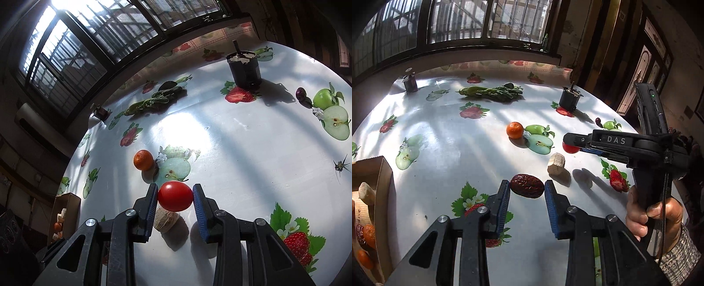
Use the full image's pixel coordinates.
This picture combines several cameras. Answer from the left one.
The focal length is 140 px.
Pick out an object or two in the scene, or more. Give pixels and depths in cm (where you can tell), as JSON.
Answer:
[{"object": "red tomato", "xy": [175, 196], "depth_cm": 11.2}, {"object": "small dark fruit", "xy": [301, 93]}]

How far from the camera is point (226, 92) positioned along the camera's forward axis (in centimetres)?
22.8

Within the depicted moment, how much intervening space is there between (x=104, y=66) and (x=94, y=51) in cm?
21.9

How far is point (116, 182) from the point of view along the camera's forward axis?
0.810 ft

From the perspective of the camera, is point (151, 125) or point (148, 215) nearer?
point (148, 215)

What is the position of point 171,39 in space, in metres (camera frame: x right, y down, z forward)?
(-0.017, -0.896, 0.795)

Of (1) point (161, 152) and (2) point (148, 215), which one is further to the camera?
(1) point (161, 152)

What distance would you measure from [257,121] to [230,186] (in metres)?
0.101

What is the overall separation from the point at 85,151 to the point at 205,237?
0.603m

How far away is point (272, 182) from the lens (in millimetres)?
110

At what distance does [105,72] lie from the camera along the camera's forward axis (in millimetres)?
1178

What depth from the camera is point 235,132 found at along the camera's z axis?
172 mm

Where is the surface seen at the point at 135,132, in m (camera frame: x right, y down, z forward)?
(-0.092, -0.048, 0.317)

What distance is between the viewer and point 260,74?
0.206 meters

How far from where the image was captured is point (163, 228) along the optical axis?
0.133 m

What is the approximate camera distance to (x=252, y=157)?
139 mm

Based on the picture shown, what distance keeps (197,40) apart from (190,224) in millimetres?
523

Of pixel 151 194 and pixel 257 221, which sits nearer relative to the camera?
pixel 257 221
